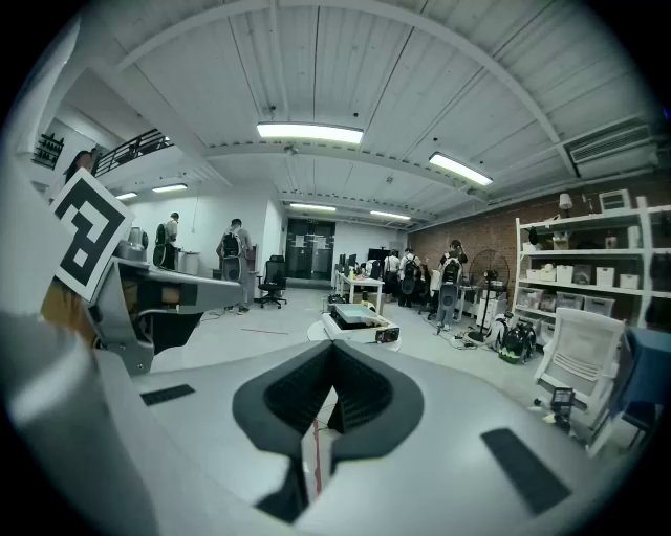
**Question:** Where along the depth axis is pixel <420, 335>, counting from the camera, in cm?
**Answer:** approx. 212.1 cm

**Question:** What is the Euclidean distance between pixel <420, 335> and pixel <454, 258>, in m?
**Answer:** approx. 1.346 m

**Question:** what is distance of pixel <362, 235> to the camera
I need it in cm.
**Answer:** approx. 478.2 cm

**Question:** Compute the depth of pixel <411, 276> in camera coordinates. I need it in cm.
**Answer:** approx. 340.0 cm

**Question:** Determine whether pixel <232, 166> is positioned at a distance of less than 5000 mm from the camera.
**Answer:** yes

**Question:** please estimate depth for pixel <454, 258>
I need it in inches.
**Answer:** approx. 87.4 in

